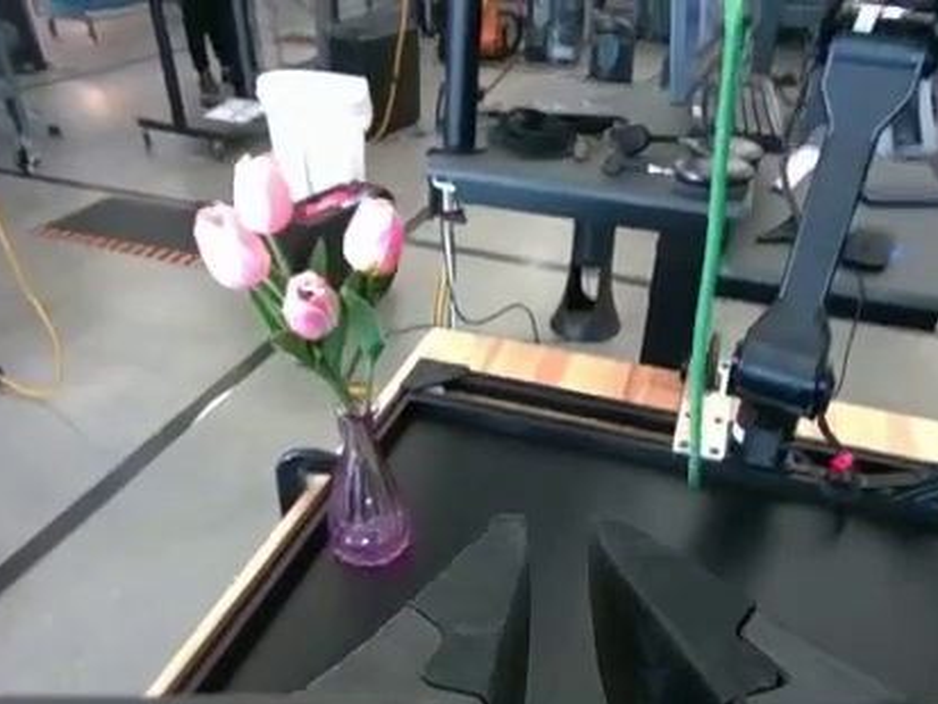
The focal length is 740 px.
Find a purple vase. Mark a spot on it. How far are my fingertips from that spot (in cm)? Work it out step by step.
Where the fingertips would meet: pixel (563, 544), depth ≈ 11.0 cm
Purple vase: pixel (369, 532), depth ≈ 60.5 cm
Forward = object depth - fingertip depth = 60.5 - 11.0 = 49.5 cm
Right of the fingertips ≈ -11.4 cm
Down from the fingertips ≈ 7.6 cm
Total distance = √(forward² + right² + down²) = √(49.5² + (-11.4)² + 7.6²) = 51.4 cm
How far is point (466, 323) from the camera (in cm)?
259.5
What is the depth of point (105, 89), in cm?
497.1
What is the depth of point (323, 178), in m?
3.006
